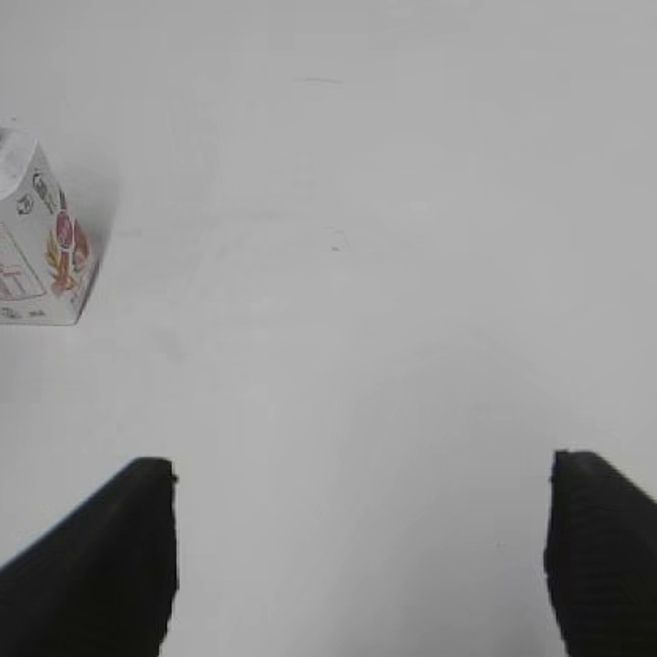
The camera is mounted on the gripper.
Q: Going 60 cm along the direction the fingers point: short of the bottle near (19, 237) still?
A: nope
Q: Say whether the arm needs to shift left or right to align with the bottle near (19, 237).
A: Left!
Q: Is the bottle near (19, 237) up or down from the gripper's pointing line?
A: Down
